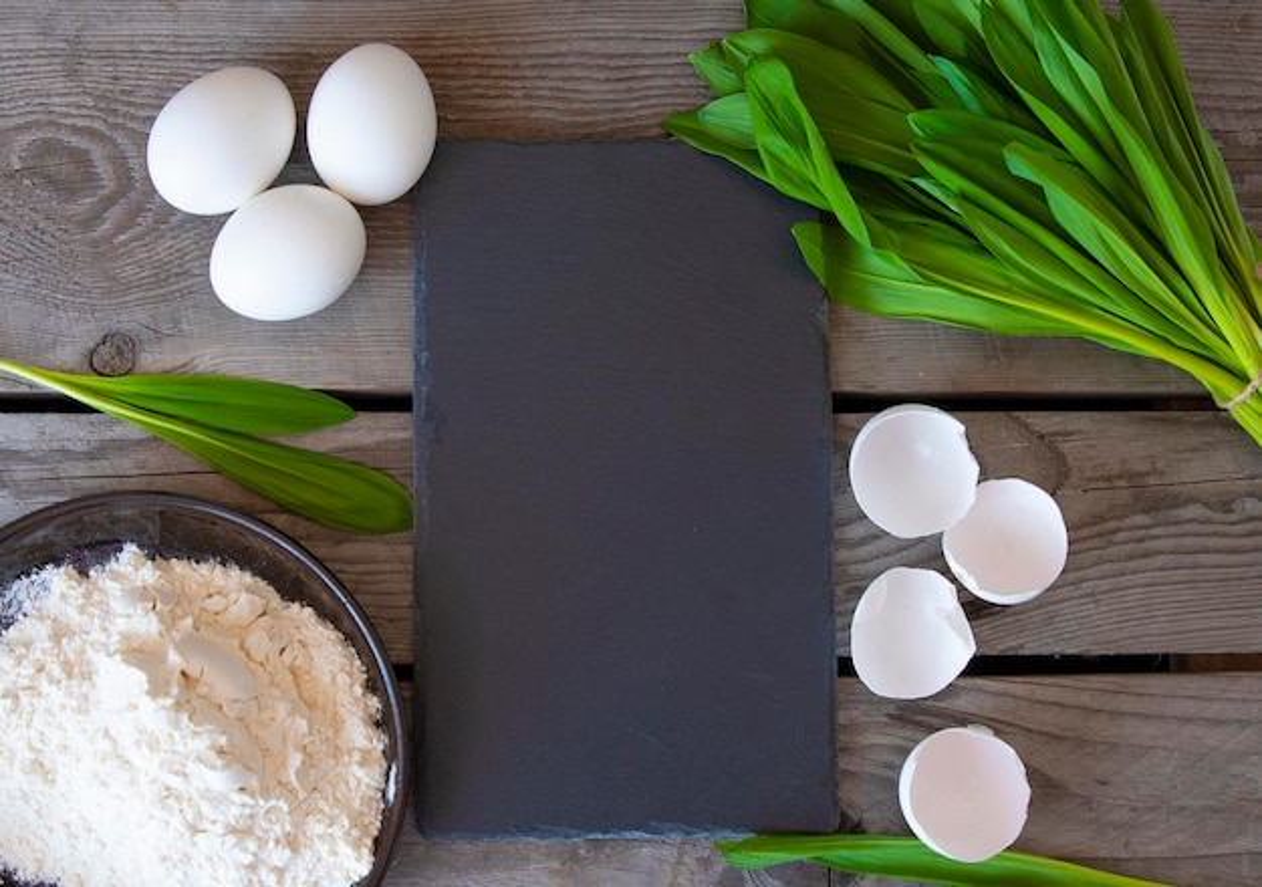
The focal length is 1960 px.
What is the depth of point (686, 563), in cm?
70.2
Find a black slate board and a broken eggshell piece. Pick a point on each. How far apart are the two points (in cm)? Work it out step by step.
Black slate board: pixel (621, 498), depth: about 70.2 cm
Broken eggshell piece: pixel (964, 793), depth: about 69.2 cm
Difference in the image plane: about 16.0 cm
Depth difference = 70.2 - 69.2 = 1.0 cm
Straight-line distance = sqrt(difference in the image plane^2 + depth difference^2) = sqrt(16.0^2 + 1.0^2) = 16.0 cm
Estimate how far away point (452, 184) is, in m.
0.70
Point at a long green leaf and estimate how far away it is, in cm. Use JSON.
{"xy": [291, 474], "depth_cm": 69.2}
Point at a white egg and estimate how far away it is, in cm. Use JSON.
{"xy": [371, 123], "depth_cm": 66.9}
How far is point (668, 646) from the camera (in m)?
0.70
